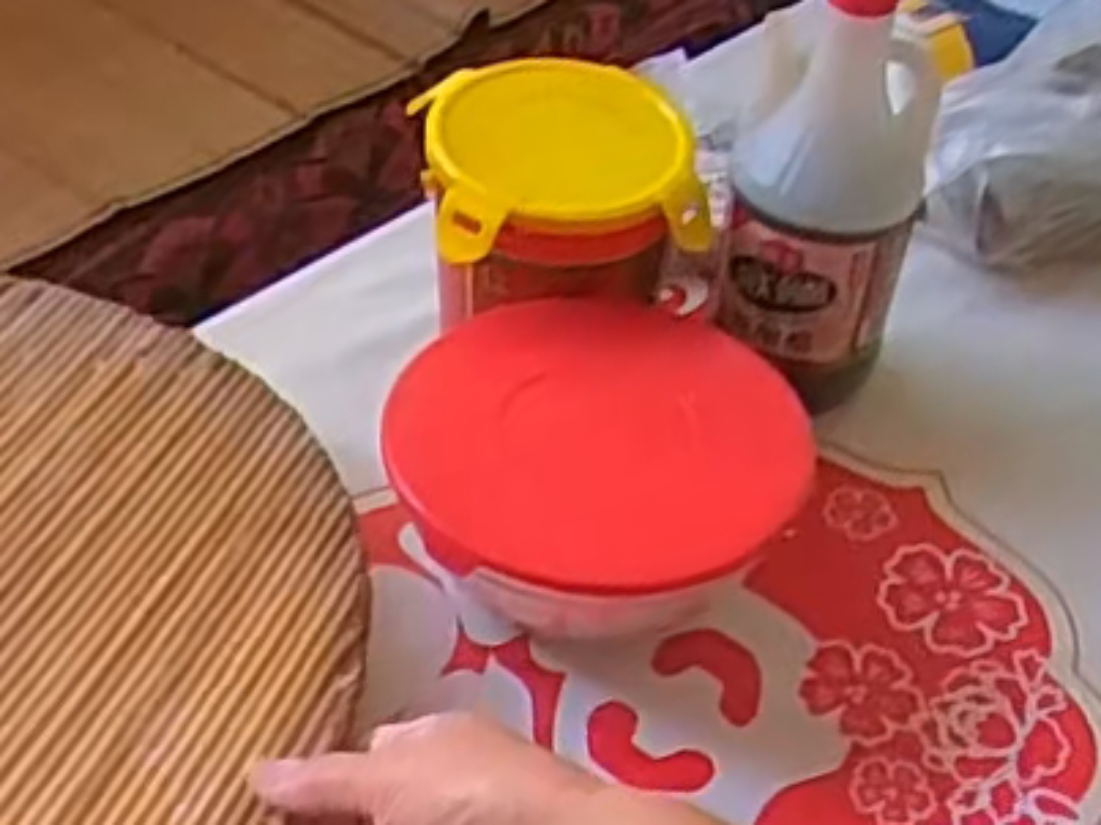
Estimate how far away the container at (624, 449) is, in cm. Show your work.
Endpoints: (381, 463), (815, 463)
True size ≈ 18.5 cm
Size in pixels = 815 - 381 = 434 px
Focal length ≈ 1580 px
Depth = focal length × true size / size in pixels = 1580 × 18.5 / 434 = 67.4 cm
